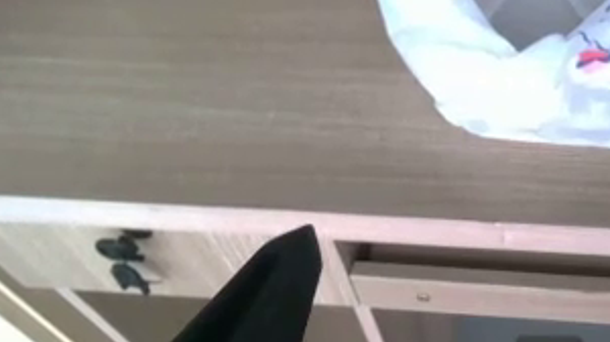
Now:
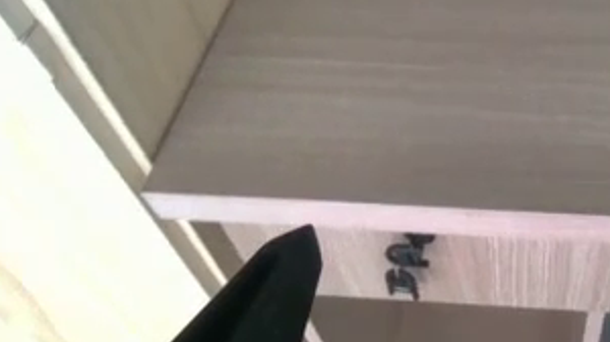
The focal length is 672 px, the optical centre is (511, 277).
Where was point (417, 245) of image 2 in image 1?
[127, 240]
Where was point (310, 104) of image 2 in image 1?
[29, 102]
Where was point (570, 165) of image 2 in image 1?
[262, 160]
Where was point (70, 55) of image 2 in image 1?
out of view
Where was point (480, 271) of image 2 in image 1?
[214, 266]
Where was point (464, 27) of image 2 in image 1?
[204, 26]
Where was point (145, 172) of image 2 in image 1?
out of view
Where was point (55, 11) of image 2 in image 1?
out of view
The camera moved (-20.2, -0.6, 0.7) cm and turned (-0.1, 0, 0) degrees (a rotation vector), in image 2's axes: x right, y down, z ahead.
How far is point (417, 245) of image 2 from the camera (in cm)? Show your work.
In image 1: (127, 240)
Lens distortion: small
Without the rotation = (127, 240) rotated by (0.1, 0, 0) degrees = (127, 239)
Shift in x = 127 - 417 = -290 px
Pixels from centre = 127 - 511 = -384 px
Depth = (focal length * move right - pixels from centre * move ahead) / shift = (672 * (-20.2) - (-384) * 0.7) / (-290) = (-13574.4 - (-268.8)) / (-290) = -13305.6 / (-290) = 45.9 cm
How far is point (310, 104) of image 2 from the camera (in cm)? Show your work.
In image 1: (29, 102)
Lens distortion: too large to triangulate
Depth by eye ≈ 46.2 cm
